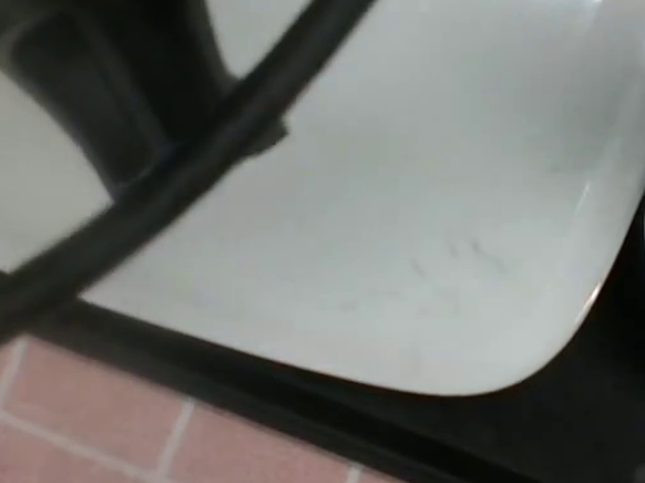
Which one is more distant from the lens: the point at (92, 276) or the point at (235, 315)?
Of the point at (92, 276) and the point at (235, 315), the one sitting further away is the point at (235, 315).
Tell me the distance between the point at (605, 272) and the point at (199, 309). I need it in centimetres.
Between the point at (605, 272) and the point at (199, 309), the distance is 10.3 cm.
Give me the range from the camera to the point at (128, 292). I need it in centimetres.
The depth of the point at (128, 292) is 30.4 cm.
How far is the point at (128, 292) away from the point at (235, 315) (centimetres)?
Measured in 3D, the distance from the point at (128, 292) to the point at (235, 315) is 2.9 cm.
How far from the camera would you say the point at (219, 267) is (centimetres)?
From the viewpoint of this photo, the point at (219, 267) is 30.6 cm away.
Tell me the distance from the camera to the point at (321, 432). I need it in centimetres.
Along the camera's viewing axis, the point at (321, 432) is 30.9 cm out.
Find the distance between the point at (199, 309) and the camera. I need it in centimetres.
Measured from the camera, the point at (199, 309) is 30.1 cm away.
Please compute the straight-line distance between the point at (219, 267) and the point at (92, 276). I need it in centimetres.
Straight-line distance, the point at (219, 267) to the point at (92, 276): 12.7 cm.
